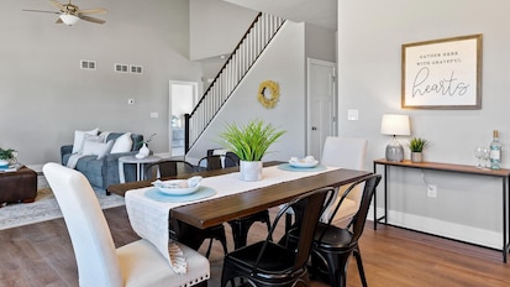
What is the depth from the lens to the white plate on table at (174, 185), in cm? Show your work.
Edge pixels: (153, 185), (202, 179)
Real size across the line of sight ≈ 27.3 cm
Apparent size = sqrt((202 - 153)^2 + (185 - 179)^2) = 49 px
Focal length ≈ 350 px
Depth = focal length * real size / apparent size = 350 * 27.3 / 49 = 195.0 cm
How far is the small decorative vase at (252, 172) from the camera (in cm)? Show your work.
Edge pixels: (239, 171), (262, 171)
Real size across the line of sight ≈ 15.1 cm
Apparent size = 262 - 239 = 23 px
Depth = focal length * real size / apparent size = 350 * 15.1 / 23 = 229.8 cm
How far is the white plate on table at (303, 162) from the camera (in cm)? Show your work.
Edge pixels: (288, 163), (318, 161)
Real size across the line of sight ≈ 23.2 cm
Apparent size = sqrt((318 - 288)^2 + (163 - 161)^2) = 30 px
Depth = focal length * real size / apparent size = 350 * 23.2 / 30 = 270.7 cm
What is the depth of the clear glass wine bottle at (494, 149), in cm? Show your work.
Edge pixels: (495, 129), (495, 169)
Real size across the line of sight ≈ 34.2 cm
Apparent size = 169 - 129 = 40 px
Depth = focal length * real size / apparent size = 350 * 34.2 / 40 = 299.3 cm
